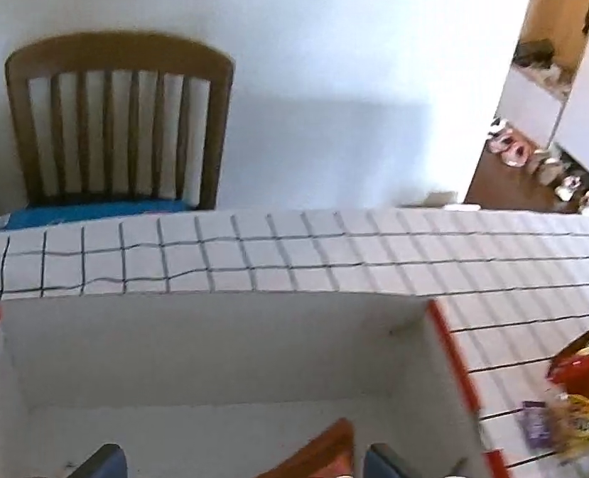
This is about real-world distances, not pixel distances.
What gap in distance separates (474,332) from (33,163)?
919 mm

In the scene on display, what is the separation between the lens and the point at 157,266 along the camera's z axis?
1.512ft

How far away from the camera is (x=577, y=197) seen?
234.7 cm

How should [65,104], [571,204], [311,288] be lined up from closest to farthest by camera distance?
[311,288]
[65,104]
[571,204]

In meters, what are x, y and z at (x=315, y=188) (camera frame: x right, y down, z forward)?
(0.052, -0.127, 1.334)

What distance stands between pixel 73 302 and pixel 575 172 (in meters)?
2.662

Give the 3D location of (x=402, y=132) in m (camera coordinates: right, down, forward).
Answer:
(0.270, -0.271, 1.302)

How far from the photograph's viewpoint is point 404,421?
0.354 metres

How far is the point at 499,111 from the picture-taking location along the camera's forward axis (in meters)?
2.873

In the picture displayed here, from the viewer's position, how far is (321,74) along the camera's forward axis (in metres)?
1.140

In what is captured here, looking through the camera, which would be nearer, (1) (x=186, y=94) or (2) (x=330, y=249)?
(2) (x=330, y=249)

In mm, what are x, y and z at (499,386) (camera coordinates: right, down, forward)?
(176, 118, 416)

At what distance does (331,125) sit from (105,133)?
0.511 meters

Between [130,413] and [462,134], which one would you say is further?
[462,134]

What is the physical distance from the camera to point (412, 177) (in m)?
1.407

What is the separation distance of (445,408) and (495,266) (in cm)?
29.4

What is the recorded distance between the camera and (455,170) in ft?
4.721

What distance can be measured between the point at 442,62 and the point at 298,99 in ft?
1.207

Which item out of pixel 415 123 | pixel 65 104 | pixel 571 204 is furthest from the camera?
pixel 571 204

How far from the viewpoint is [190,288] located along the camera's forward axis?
445 mm

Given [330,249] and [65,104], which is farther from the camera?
[65,104]

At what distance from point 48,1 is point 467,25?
2.982ft

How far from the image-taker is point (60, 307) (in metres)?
0.281
